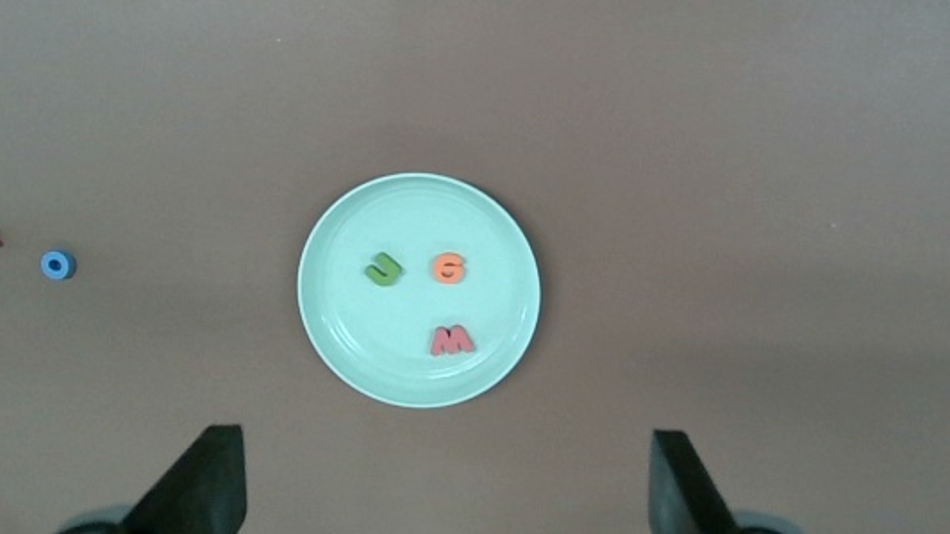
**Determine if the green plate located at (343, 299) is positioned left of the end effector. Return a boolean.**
true

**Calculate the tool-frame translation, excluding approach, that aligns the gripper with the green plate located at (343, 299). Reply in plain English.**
Go 0.12 m to the left and 0.08 m down.

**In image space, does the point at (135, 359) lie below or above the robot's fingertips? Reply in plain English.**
The point at (135, 359) appears above the robot's fingertips in the frame.

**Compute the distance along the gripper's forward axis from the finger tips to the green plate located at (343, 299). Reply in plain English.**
It's 0.42 m.

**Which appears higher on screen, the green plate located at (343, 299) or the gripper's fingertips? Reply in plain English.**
In the 2D image, the green plate located at (343, 299) appears higher than the gripper's fingertips.

